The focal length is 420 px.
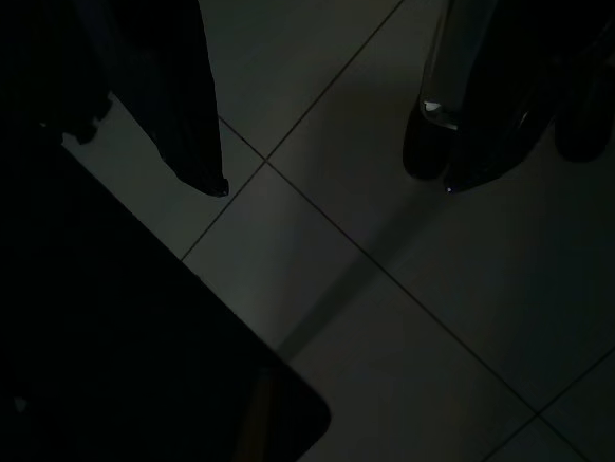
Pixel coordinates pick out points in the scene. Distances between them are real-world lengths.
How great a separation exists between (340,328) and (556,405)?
1.216ft

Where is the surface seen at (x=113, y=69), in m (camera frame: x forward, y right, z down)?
(0.069, -0.032, -0.027)

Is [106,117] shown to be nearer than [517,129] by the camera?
No

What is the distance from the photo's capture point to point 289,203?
74.9 centimetres

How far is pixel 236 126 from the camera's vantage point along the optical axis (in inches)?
30.08

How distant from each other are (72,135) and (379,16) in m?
0.64

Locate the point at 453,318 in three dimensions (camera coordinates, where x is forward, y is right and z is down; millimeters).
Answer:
(698, 243, 146)

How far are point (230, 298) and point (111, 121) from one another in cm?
42.7

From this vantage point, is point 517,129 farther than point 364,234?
No

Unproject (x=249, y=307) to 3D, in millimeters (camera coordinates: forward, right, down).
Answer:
(773, -107, 141)

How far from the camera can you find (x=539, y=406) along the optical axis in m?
0.68

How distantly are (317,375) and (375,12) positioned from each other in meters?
0.63

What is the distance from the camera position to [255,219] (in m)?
0.76

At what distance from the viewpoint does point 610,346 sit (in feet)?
2.17

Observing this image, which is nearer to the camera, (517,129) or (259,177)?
(517,129)

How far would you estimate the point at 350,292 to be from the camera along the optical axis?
2.410ft

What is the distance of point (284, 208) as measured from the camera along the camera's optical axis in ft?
2.46

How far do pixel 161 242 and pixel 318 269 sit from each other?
323 millimetres

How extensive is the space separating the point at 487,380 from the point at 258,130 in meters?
0.58

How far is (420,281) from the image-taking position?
27.81 inches

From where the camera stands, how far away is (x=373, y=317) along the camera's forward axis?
72.8 centimetres
